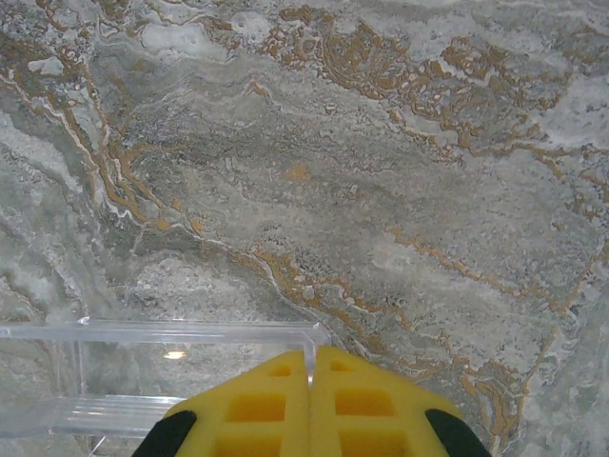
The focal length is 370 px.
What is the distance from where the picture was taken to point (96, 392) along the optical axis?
16.0 cm

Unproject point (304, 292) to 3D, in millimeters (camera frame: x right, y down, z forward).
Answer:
(-1, 26, 153)

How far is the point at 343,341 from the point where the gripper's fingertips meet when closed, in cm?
6.1

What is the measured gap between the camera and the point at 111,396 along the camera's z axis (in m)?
0.160

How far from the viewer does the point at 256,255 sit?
155 millimetres

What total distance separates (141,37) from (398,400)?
171mm

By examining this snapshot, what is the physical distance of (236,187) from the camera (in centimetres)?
15.6

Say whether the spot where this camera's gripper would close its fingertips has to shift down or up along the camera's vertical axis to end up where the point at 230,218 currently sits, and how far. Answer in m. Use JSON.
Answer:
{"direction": "up", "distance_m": 0.040}

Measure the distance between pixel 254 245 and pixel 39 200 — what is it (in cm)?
9.9

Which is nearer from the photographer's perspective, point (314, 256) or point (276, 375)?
point (276, 375)

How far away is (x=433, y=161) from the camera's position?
0.149 meters

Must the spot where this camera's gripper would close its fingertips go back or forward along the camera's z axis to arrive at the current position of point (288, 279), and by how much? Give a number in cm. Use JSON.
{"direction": "forward", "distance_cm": 6.1}

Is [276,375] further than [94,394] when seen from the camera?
No

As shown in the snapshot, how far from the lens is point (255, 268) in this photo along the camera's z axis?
0.509 feet

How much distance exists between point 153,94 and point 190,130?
23 mm

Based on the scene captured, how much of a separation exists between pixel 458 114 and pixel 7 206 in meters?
0.199

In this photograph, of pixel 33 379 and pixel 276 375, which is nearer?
pixel 276 375

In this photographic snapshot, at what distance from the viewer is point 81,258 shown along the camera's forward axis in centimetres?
16.2

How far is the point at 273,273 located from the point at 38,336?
0.109 m

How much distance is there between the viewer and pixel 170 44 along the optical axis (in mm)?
158

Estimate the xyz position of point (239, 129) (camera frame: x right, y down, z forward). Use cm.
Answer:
(-2.8, -4.1, 15.6)

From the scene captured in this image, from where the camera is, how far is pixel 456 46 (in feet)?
0.486

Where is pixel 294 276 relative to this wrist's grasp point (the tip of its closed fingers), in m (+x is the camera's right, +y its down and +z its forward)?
(-0.006, -0.016, 0.060)

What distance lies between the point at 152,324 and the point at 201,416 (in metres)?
0.108

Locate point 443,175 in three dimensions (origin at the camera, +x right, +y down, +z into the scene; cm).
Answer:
(5.5, -2.1, 14.9)
